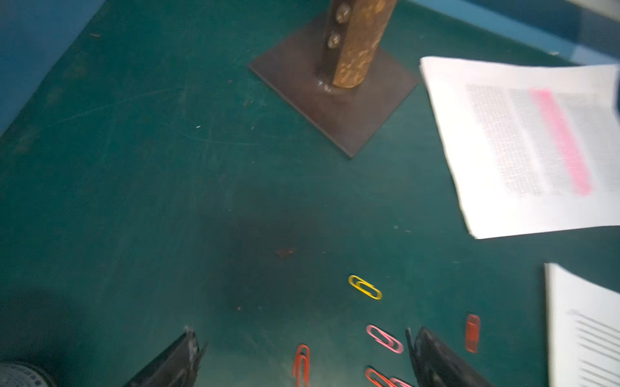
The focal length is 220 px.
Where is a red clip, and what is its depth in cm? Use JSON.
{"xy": [472, 327], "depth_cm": 18.2}
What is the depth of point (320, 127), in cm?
21.4
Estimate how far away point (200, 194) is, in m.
0.18
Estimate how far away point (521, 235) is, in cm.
21.7
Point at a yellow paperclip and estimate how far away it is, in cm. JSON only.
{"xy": [356, 285], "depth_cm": 17.8}
